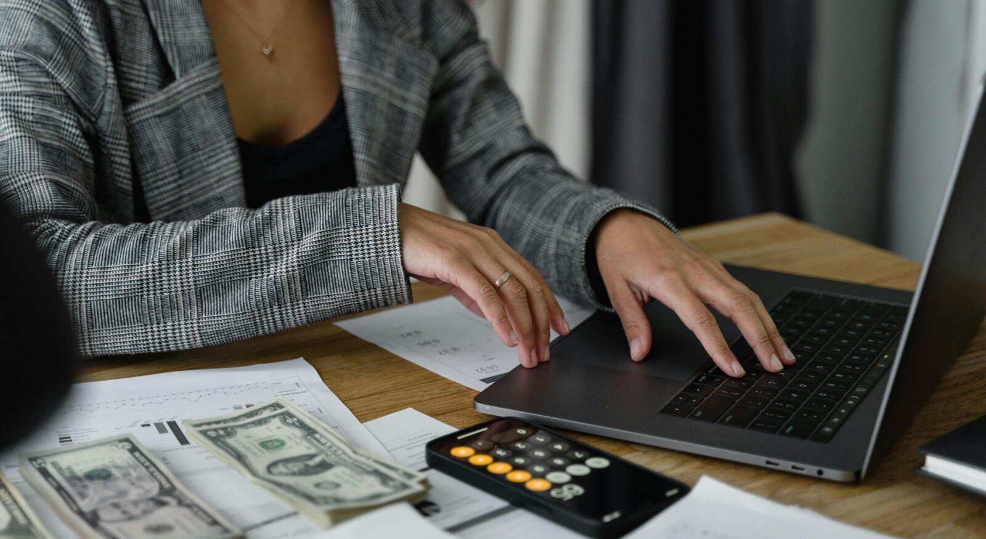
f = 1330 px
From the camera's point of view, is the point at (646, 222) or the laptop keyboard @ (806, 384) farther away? The point at (646, 222)
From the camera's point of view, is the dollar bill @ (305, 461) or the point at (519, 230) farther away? The point at (519, 230)
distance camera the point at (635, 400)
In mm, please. 799 millimeters
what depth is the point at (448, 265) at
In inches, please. 34.4 inches
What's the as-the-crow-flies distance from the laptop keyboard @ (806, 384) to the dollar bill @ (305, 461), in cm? 30.8 centimeters
